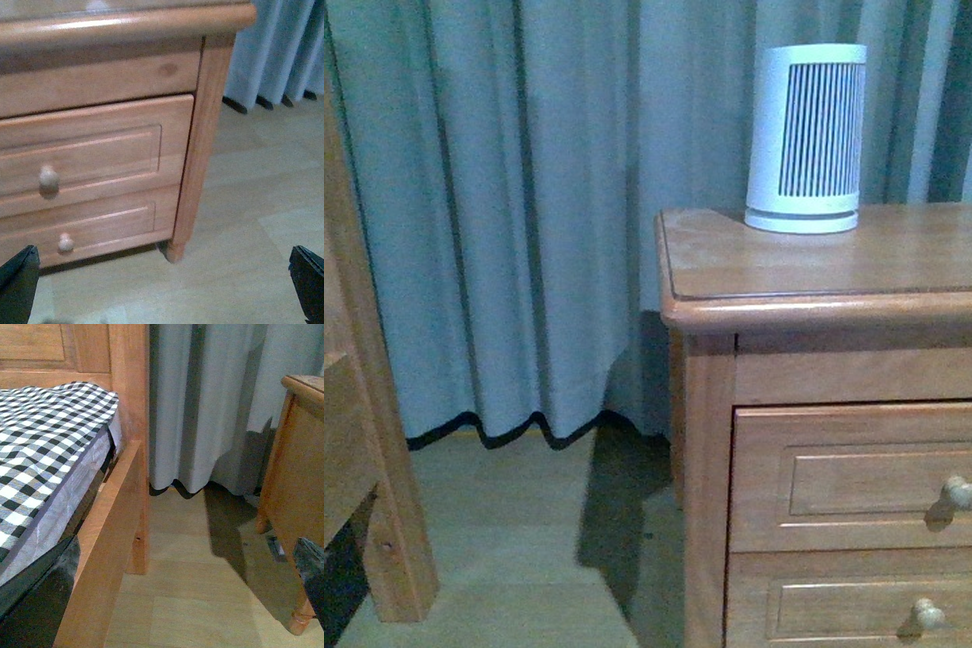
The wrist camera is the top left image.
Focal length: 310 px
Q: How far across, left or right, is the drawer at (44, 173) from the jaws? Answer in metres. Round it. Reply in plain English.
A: The lateral move that lines the hand up with the drawer at (44, 173) is 0.12 metres to the left.
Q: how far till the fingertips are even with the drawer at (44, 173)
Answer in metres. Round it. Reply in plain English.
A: Along where the gripper points, the separation between its tips and the drawer at (44, 173) is 0.26 metres.
